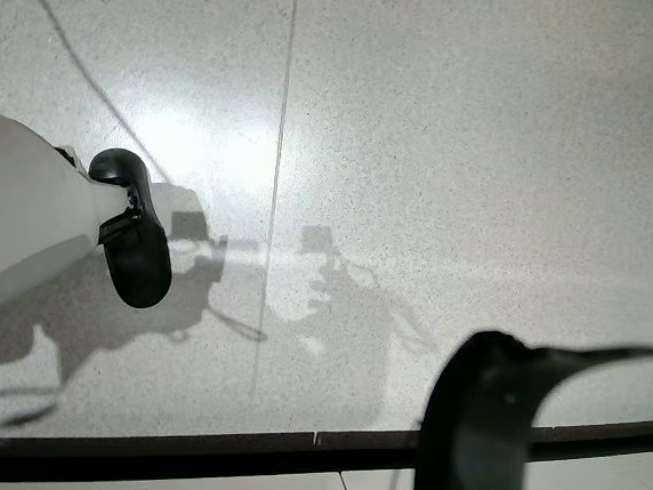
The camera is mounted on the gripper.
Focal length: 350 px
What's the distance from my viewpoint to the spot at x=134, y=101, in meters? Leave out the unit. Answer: 0.239
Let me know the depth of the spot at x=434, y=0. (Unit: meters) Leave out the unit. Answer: 0.277
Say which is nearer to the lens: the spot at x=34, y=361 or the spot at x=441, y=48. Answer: spot at x=34, y=361
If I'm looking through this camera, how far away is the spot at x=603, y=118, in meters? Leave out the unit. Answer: 0.319
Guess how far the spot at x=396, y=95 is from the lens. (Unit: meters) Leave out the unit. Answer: 0.280
